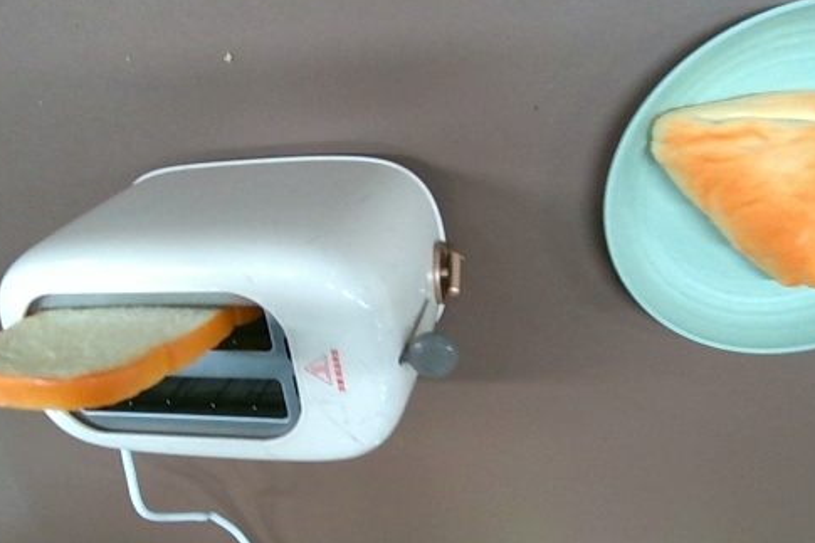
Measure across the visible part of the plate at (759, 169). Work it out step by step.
True size ~ 19.4 cm
Edge pixels: (759, 15), (759, 352)
Size in pixels = 352 - 15 = 337 px
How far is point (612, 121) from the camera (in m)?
0.379
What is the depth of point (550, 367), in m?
0.472
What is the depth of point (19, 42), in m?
0.434
